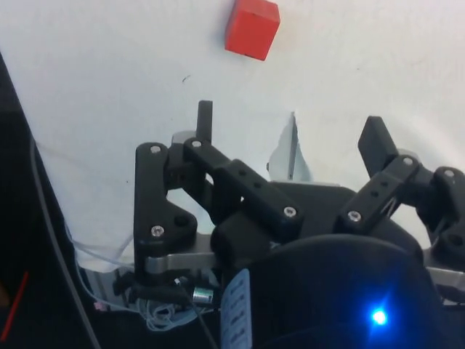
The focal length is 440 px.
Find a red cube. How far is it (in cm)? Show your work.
Pixel: (254, 22)
Endpoints: (230, 20), (275, 34)
Size in the image = √((275 − 230)² + (34 − 20)²) = 47 px
True size ≈ 5.3 cm
Depth = focal length × true size / size in the image = 440 × 5.3 / 47 = 49.6 cm
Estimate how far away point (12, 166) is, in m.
1.271
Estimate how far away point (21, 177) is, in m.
1.244
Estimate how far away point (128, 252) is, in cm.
80.3
